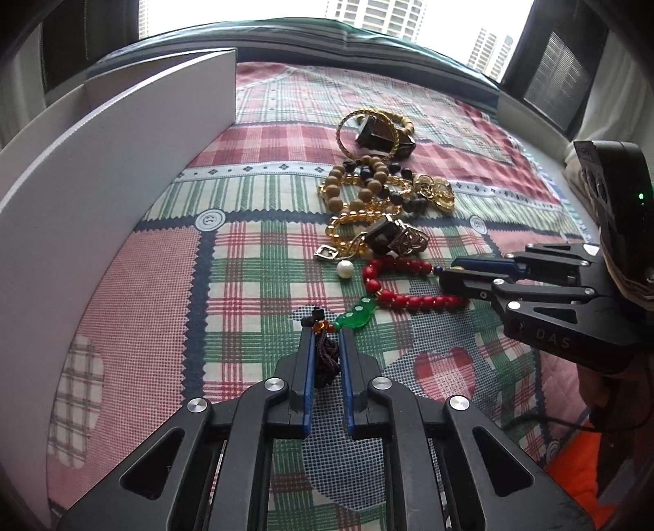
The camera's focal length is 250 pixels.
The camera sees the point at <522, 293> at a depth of 10.4 cm.
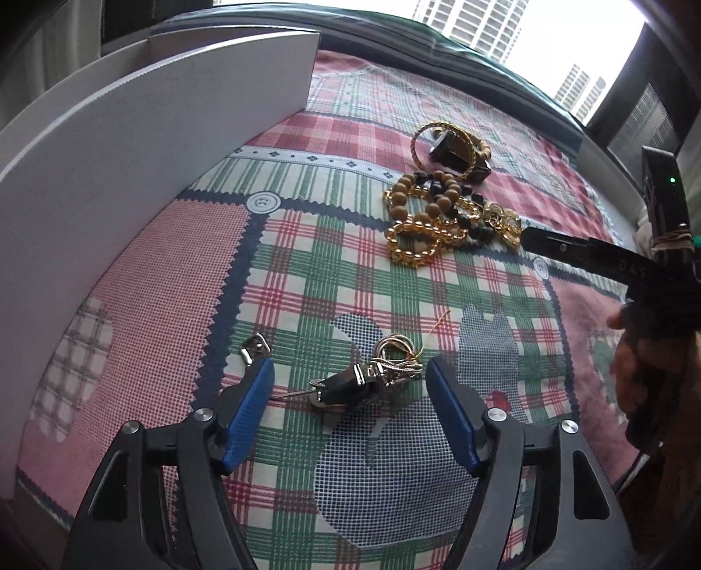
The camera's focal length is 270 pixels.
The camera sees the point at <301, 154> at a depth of 20.5 cm.
